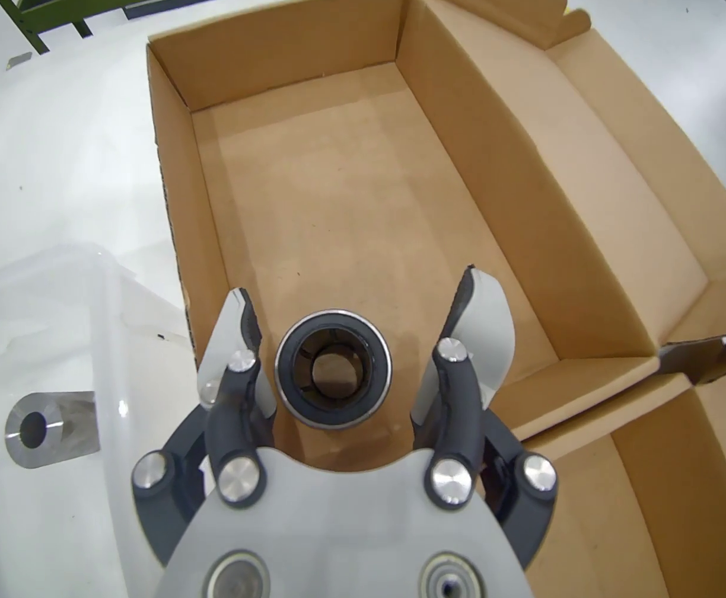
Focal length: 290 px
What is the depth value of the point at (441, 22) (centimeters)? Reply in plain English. The estimated depth of the point at (441, 22) from the camera is 18.9 cm.
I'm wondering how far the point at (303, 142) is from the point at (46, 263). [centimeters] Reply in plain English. The segment joining the point at (46, 263) and the point at (303, 142) has a length of 19.2 cm.
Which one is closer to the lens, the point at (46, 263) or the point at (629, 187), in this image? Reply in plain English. Of the point at (46, 263) and the point at (629, 187), the lower depth value goes to the point at (46, 263).
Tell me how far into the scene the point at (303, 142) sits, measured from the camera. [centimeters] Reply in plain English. The distance between the lens and the point at (303, 142) is 23.4 cm.
